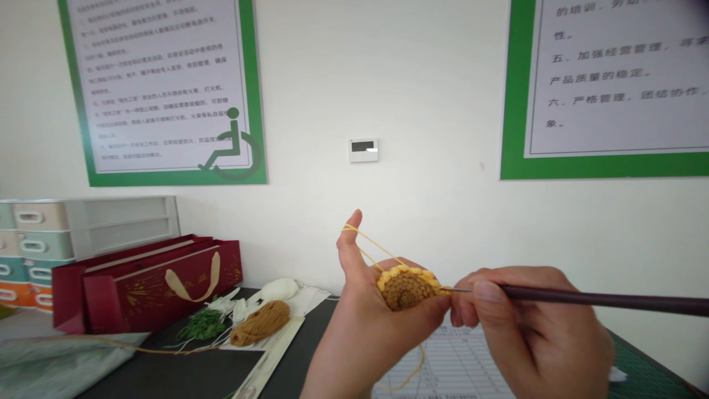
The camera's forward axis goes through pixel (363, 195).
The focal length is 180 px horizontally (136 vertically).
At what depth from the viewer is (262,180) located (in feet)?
1.886

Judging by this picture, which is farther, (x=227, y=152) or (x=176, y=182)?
(x=176, y=182)

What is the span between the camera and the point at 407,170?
0.494 m

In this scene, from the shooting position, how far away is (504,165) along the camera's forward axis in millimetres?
450

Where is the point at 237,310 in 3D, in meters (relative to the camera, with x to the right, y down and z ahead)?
(-0.346, 0.418, 0.482)

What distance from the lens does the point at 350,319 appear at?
124 millimetres

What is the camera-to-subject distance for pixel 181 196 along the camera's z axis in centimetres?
65.1

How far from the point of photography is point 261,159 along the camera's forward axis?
55.9cm

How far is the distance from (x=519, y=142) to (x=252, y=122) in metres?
0.749

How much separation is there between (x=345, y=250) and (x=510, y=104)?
58.7cm

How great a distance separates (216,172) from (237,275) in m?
0.493

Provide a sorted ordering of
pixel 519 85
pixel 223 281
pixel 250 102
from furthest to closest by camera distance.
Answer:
pixel 223 281, pixel 250 102, pixel 519 85

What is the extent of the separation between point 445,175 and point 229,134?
2.240 ft

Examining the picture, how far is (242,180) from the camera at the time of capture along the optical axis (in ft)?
1.927

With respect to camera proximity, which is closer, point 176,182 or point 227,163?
point 227,163

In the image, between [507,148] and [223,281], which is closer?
[507,148]

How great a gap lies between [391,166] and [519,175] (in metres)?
0.325

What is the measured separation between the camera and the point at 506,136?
1.443ft

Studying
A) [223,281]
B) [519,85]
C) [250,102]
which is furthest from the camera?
[223,281]

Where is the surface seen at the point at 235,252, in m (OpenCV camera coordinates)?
(-0.456, 0.264, 0.625)

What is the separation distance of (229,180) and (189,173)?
0.529 feet

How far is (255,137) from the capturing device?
0.547 m

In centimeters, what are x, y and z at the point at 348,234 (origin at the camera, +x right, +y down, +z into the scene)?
(-1.4, 4.9, 17.2)
